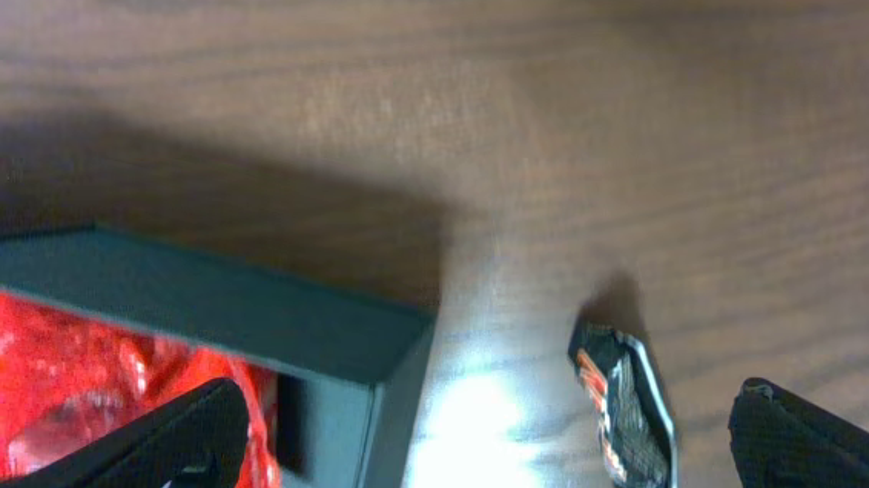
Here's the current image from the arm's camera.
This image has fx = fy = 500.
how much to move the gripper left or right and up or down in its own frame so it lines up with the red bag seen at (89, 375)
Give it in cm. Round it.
Left: 16cm and down: 6cm.

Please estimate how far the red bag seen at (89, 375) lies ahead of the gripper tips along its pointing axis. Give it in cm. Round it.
About 8cm.

